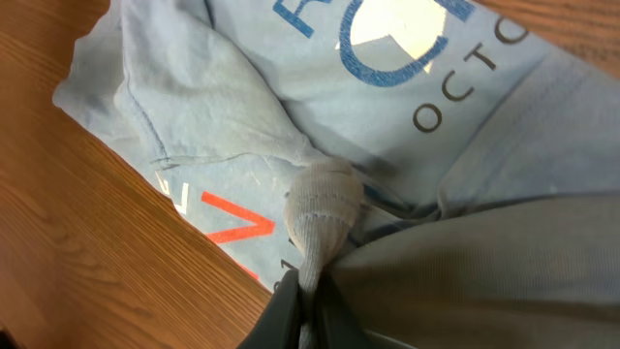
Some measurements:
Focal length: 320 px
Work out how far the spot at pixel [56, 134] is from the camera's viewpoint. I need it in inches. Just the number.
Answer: 13.0
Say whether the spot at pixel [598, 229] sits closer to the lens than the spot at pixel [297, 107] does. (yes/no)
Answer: yes
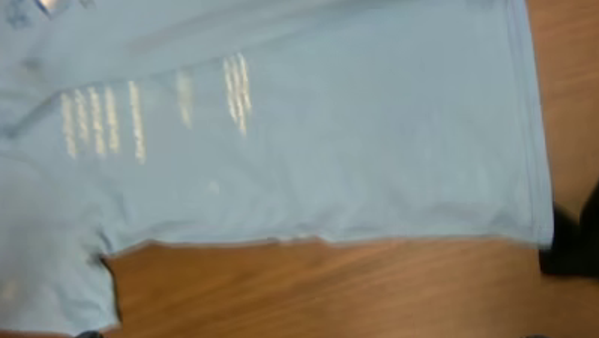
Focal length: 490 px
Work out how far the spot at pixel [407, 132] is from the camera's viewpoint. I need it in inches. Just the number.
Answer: 16.1
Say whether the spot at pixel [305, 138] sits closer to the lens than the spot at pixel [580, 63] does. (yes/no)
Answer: no
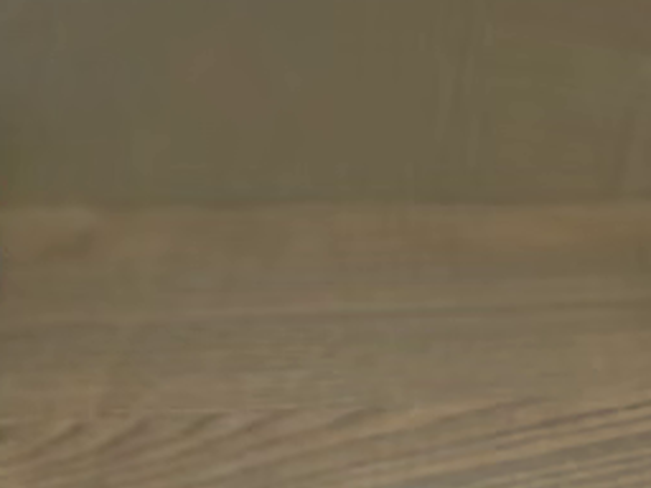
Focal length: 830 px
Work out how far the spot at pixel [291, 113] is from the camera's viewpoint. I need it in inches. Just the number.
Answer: 23.4
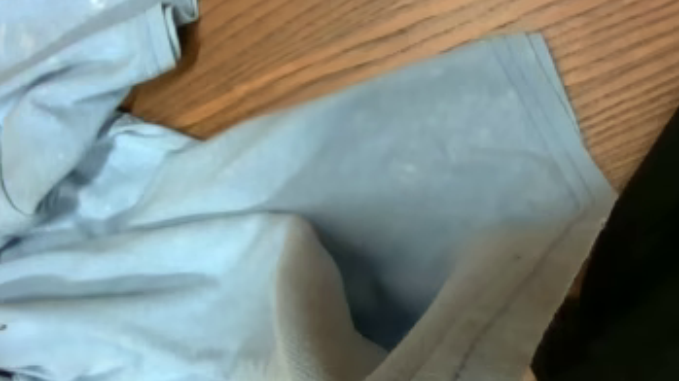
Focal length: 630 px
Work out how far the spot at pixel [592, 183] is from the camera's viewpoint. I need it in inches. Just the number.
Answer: 11.6
